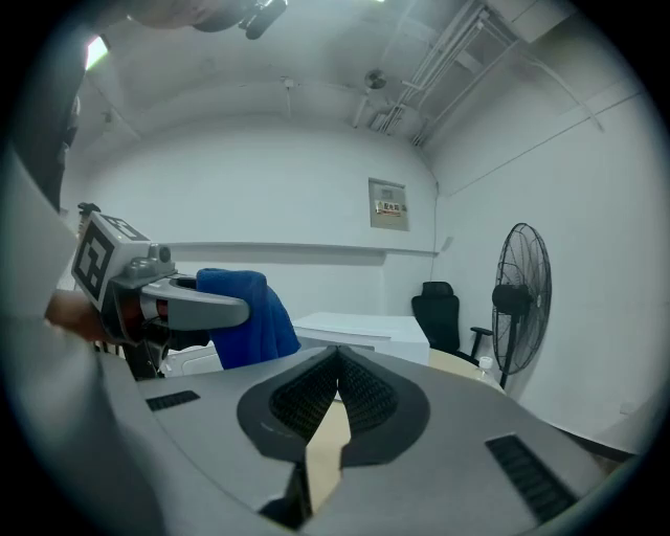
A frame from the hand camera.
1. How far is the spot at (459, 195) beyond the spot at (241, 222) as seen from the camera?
0.185 meters
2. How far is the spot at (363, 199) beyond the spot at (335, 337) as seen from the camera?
1.020 meters
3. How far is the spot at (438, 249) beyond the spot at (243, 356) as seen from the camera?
1.475 meters
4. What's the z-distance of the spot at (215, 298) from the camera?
0.122 meters
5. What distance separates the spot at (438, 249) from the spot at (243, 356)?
1.950 meters
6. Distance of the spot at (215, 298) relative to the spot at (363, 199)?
1.578 meters
